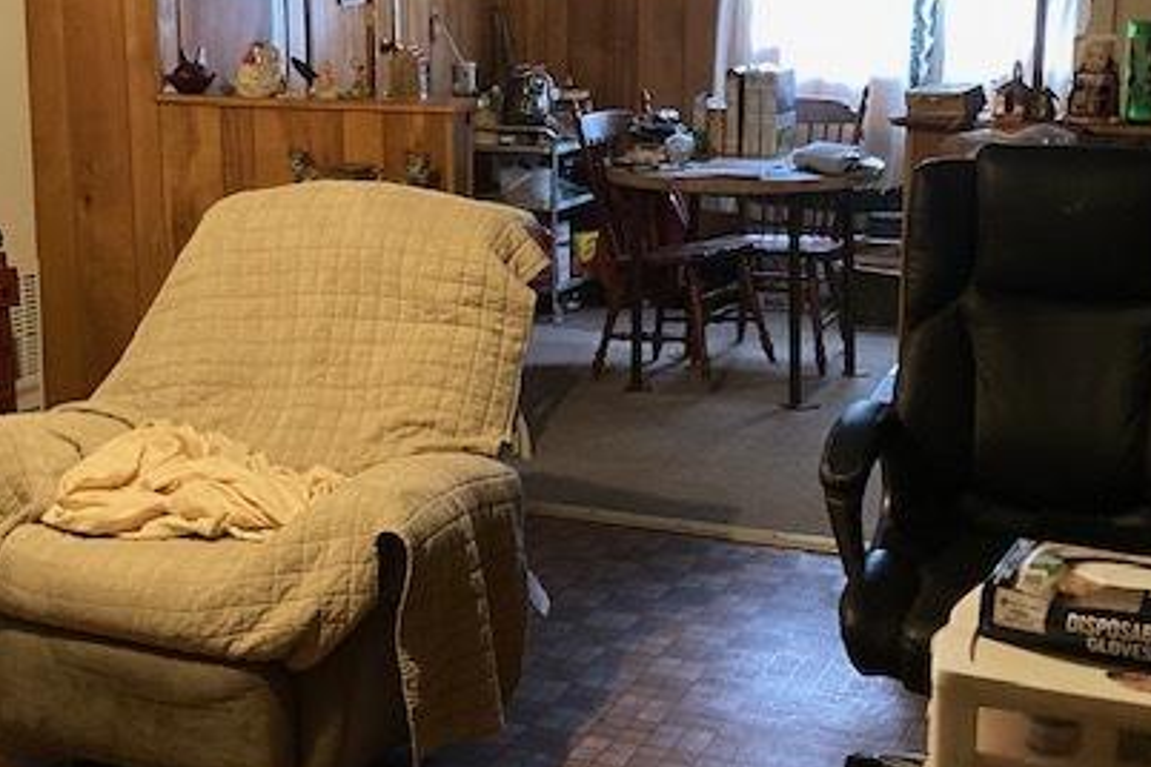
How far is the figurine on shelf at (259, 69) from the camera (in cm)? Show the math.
Opposite edges: (259, 41), (259, 98)
Physical size ≈ 15.1 cm
Size in pixels = 98 − 41 = 57 px
Focal length ≈ 1980 px
Depth = focal length × physical size ÷ size in pixels = 1980 × 15.1 ÷ 57 = 524.5 cm
